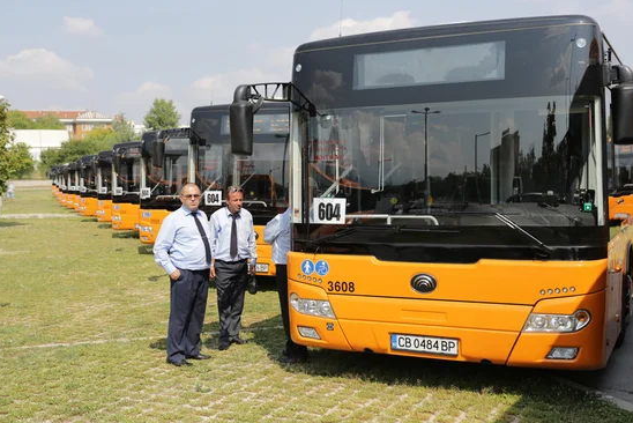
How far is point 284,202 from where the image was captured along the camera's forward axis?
1270cm

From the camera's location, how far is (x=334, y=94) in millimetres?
6736

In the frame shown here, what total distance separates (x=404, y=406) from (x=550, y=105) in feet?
8.96

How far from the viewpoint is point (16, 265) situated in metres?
17.8

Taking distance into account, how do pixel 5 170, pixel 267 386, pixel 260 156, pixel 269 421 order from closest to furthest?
pixel 269 421 < pixel 267 386 < pixel 260 156 < pixel 5 170

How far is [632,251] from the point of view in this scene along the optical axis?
361 inches

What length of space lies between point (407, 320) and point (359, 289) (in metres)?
0.49

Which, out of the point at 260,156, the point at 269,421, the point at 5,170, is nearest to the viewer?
the point at 269,421

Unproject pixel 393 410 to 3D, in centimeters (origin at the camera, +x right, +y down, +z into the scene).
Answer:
(63, 163, 610)

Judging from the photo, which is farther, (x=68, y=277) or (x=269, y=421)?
(x=68, y=277)

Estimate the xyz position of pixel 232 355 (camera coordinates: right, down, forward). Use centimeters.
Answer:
(-92, 158, 818)

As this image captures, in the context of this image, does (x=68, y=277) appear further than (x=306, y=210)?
Yes

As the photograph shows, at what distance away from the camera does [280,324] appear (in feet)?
32.4

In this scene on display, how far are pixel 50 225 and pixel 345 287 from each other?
29282mm

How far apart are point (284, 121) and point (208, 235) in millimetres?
5506

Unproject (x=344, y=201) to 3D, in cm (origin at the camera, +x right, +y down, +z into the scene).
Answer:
(25, -9, 659)

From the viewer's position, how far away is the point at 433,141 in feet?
20.8

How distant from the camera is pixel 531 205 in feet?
19.7

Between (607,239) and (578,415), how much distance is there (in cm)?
141

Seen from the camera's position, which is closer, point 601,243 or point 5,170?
point 601,243

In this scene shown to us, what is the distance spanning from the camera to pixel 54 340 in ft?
30.0

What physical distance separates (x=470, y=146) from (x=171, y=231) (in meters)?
3.27

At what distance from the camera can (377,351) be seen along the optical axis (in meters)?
6.56
